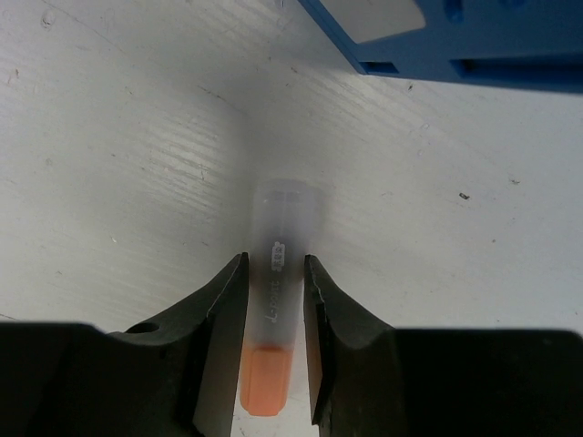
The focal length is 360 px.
the point at 205,287 depth estimate (mm): 105
the point at 255,118 distance to camera (mm): 132
more distant: the point at 384,53 or the point at 148,215: point at 148,215
sensor-to-point at 114,304 distance (mm): 161
sensor-to-point at 78,277 distance (mm): 155
dist the point at 255,118 to the point at 384,53 (mm): 59
range to the point at 179,172 (mm): 138
